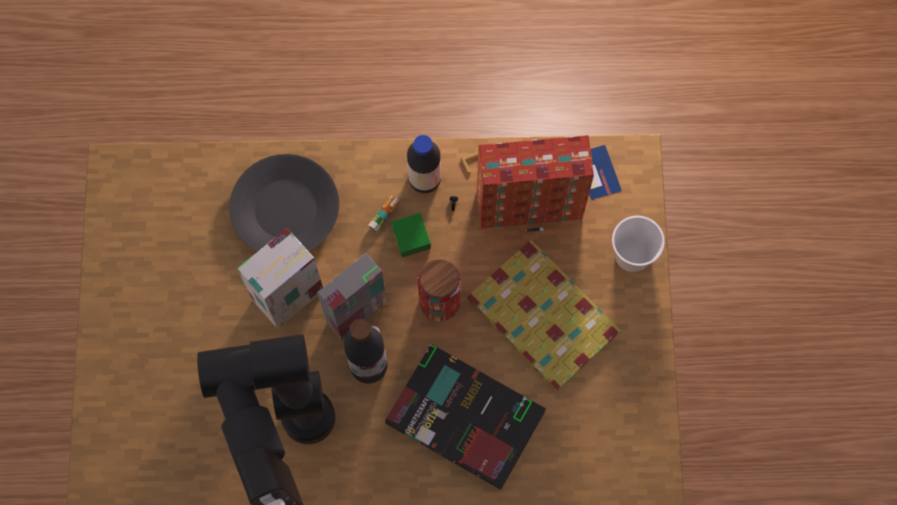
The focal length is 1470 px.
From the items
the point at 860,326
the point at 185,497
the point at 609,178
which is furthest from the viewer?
the point at 860,326

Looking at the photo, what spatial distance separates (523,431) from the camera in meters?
2.289

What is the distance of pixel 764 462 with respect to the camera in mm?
3100

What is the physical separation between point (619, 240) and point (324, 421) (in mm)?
558

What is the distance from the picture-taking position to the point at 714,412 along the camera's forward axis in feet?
10.279

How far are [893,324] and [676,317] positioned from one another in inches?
18.55

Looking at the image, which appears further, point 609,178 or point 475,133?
point 475,133

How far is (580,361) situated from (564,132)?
1089 millimetres

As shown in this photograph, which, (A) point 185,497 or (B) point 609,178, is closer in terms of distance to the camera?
(A) point 185,497

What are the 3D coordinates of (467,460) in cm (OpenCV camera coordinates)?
(2.9, 32.2, 227.5)

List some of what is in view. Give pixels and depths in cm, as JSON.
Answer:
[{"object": "box", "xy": [282, 278], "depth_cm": 220.4}, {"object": "plate", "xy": [284, 201], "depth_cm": 242.5}]

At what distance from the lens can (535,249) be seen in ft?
7.838

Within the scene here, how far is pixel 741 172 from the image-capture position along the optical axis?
129.77 inches

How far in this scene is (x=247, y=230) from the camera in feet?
7.873

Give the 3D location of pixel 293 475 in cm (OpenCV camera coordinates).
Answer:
(-24.1, 34.9, 229.3)

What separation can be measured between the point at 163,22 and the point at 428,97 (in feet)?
2.115

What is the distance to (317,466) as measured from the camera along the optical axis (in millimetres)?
2298

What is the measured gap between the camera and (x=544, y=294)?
2366 mm
